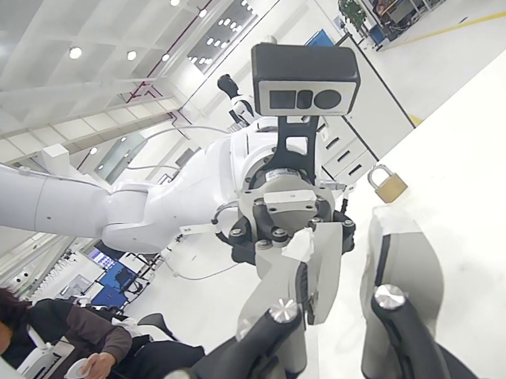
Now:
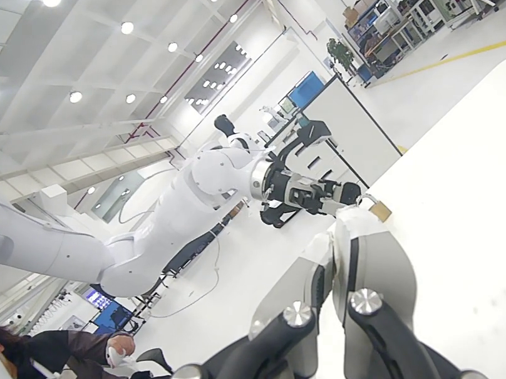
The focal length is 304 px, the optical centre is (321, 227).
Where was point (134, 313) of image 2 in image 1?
[139, 274]
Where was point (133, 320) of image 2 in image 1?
[137, 281]
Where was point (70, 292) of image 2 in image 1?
[75, 252]
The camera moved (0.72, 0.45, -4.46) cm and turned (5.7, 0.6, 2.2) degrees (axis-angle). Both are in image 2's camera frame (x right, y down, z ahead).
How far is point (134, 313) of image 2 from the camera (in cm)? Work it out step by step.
In image 1: (139, 274)
Lens distortion: too large to triangulate
Depth: about 557.0 cm
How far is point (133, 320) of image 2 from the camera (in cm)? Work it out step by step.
In image 1: (137, 281)
Lens distortion: too large to triangulate
Depth: about 542.1 cm
